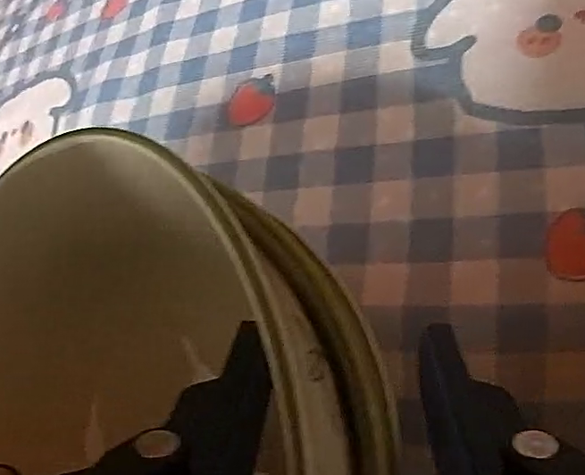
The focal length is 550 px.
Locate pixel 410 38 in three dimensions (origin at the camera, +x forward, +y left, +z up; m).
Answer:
(0.198, -0.045, 0.076)

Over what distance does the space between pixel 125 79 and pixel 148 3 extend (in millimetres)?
53

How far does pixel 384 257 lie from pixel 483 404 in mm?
96

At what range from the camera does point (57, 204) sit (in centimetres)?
11.6

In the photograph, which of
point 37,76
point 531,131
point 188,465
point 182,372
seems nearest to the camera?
point 188,465

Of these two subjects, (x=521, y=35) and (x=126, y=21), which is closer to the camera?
(x=521, y=35)

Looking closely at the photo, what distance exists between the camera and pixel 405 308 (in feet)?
0.559

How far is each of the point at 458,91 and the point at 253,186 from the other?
0.086m

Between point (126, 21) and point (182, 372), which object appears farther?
point (126, 21)

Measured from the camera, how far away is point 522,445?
75 millimetres

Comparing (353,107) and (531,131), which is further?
(353,107)

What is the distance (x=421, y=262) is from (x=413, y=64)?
2.98 inches

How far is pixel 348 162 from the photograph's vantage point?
0.196 metres

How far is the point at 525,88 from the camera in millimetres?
169

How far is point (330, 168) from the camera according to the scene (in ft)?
0.654

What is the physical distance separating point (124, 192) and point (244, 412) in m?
0.050

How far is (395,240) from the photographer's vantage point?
0.179 m

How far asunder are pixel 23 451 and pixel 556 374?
0.503 feet

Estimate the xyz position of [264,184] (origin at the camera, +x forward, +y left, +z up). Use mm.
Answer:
(212, 11, 20)

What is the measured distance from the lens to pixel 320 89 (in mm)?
212

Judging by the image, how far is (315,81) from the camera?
0.214m

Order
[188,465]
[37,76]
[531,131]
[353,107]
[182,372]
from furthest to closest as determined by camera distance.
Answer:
[37,76], [353,107], [531,131], [182,372], [188,465]

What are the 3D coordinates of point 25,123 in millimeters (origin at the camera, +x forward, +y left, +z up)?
(326, 177, 71)
